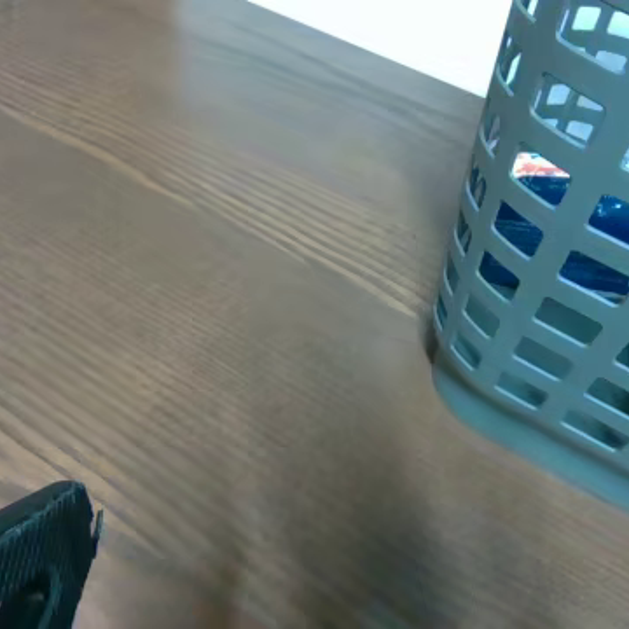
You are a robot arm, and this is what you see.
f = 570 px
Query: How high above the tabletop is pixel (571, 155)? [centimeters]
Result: It's 15.5 centimeters up.
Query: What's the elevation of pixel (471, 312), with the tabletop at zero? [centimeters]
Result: Its height is 6.2 centimeters.
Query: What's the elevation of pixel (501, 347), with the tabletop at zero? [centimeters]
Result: It's 6.4 centimeters up.
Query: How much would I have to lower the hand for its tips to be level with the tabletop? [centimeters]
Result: The drop is 13.7 centimeters.
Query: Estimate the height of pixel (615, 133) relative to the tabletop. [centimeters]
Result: It's 16.6 centimeters up.
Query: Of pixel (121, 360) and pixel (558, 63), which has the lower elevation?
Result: Pixel (121, 360) is lower.
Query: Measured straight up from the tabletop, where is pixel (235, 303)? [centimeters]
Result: Its height is 0.0 centimeters.
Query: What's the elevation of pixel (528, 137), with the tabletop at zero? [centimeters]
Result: Its height is 15.3 centimeters.
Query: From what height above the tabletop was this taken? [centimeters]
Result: The camera is at 22.7 centimeters.
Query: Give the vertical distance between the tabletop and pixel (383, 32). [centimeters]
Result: It's 2.1 centimeters up.
